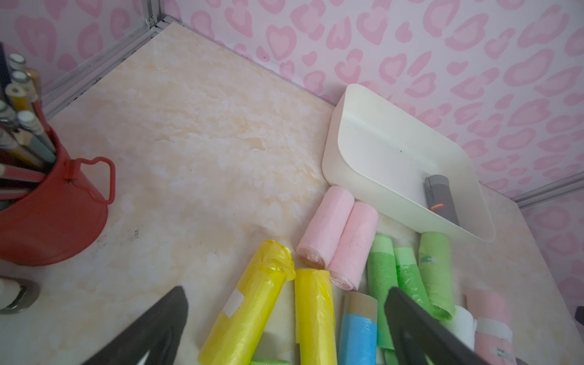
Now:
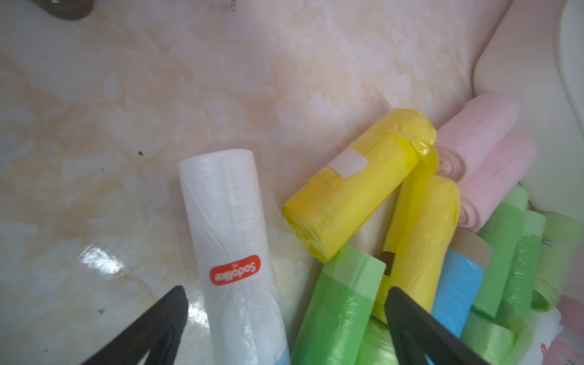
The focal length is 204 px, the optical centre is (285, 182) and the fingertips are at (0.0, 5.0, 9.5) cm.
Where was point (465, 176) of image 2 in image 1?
[325, 261]
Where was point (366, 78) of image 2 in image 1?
[245, 222]
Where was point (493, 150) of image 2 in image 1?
[345, 226]
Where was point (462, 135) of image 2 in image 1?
[314, 232]
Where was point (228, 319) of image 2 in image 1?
out of view
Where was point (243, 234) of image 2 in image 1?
out of view
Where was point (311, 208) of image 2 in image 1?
[210, 356]
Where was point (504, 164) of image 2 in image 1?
[355, 233]
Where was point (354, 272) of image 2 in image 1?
out of view
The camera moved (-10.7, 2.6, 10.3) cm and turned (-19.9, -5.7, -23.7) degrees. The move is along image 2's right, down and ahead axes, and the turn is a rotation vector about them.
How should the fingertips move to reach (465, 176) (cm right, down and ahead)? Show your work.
Match in image 1: (325, 261)
Lens distortion: small
Without the rotation = (325, 261) rotated by (19.9, 5.7, 23.7) degrees = (323, 202)
Disparity in x = 323 − 465 = -142 px
Pixels from centre = 323 − 285 = 38 px
Depth = (focal length × move right − pixels from centre × move ahead) / disparity = (204 × (-10.7) − 38 × 10.3) / (-142) = (-2182.8 − 391.4) / (-142) = -2574.2 / (-142) = 18.1 cm
Right of the camera = (x − centre x) × depth / focal length = (465 − 285) × 18.1 / 204 = 16.0 cm
Down from the camera = (y − centre y) × depth / focal length = (176 − 182) × 18.1 / 204 = -0.5 cm
Offset = (right, down, depth) − fingertips = (16.0, -0.5, 18.1) − (0.0, 5.0, 9.5) = (16.0, -5.5, 8.6) cm
If I closed now, would that point be between the fingertips? no
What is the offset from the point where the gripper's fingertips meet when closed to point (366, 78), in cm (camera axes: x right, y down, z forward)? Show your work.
Match in image 1: (245, 222)
Lens distortion: small
Without the rotation = (245, 222) rotated by (19.9, 5.7, 23.7) degrees = (267, 137)
Disparity in x = 267 − 366 = -99 px
Pixels from centre = 267 − 285 = -18 px
Depth = (focal length × move right − pixels from centre × move ahead) / disparity = (204 × (-10.7) − (-18) × 10.3) / (-99) = (-2182.8 − (-185.4)) / (-99) = -1997.4 / (-99) = 20.2 cm
Right of the camera ≈ 8.1 cm
Down from the camera ≈ -9.6 cm
Offset = (right, down, depth) − fingertips = (8.1, -9.6, 20.2) − (0.0, 5.0, 9.5) = (8.1, -14.6, 10.7) cm
If I closed now, would that point be between the fingertips? no
